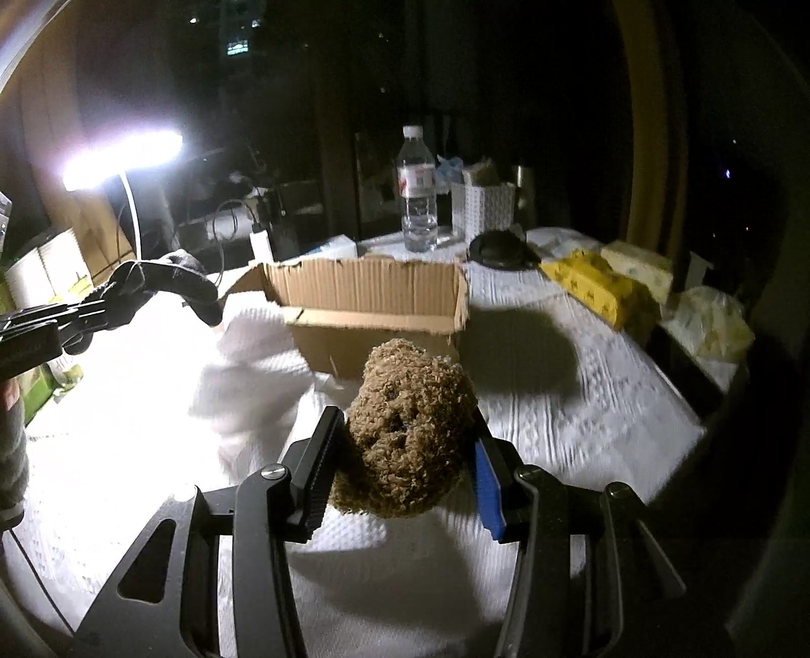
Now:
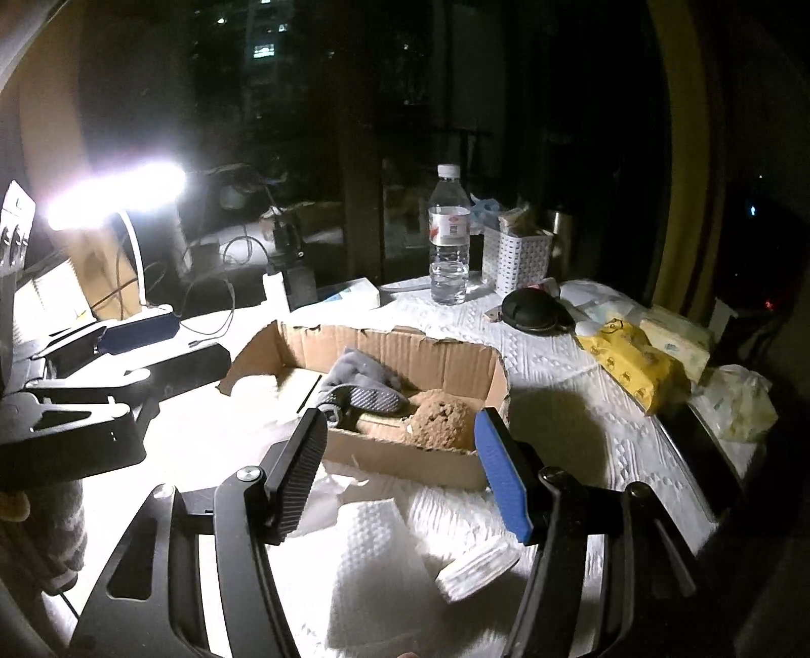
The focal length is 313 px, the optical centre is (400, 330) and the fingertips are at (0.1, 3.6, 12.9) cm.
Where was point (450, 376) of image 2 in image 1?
[419, 294]
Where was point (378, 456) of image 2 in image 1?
[354, 353]
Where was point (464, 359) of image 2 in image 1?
[431, 278]
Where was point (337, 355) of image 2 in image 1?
[317, 286]
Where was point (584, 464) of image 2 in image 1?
[555, 367]
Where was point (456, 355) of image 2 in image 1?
[423, 274]
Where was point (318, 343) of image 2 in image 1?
[300, 279]
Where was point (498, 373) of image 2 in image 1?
[462, 287]
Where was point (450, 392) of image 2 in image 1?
[420, 311]
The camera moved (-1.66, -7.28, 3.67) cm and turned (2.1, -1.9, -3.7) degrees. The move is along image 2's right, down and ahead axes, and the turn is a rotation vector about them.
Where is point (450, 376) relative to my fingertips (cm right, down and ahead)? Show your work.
In image 1: (419, 294)
Lens distortion: small
Without the rotation = (419, 294) rotated by (-2.1, 1.9, 3.7) degrees = (431, 307)
Shift in y = 307 - 376 = -69 px
Pixels from centre = 307 - 330 = -23 px
Depth = (focal length × move down - pixels from centre × move ahead) / shift = (313 × (-7.28) - (-23) × 3.67) / (-69) = (-2278.64 - (-84.41)) / (-69) = -2194.23 / (-69) = 31.8 cm
Right of the camera ≈ 5.2 cm
Down from the camera ≈ 4.8 cm
From the fingertips = (right, down, depth) - fingertips = (5.2, 4.8, 31.8) - (0.1, 3.6, 12.9) = (5.1, 1.2, 18.9) cm
If I closed now, would that point be between the fingertips? no
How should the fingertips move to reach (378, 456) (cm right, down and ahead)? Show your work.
In image 1: (354, 353)
Lens distortion: too large to triangulate
Depth ≈ 22.8 cm
Right of the camera ≈ -1.7 cm
Down from the camera ≈ 9.8 cm
From the fingertips = (right, down, depth) - fingertips = (-1.7, 9.8, 22.8) - (0.1, 3.6, 12.9) = (-1.8, 6.2, 9.9) cm
If I closed now, would that point be between the fingertips? no
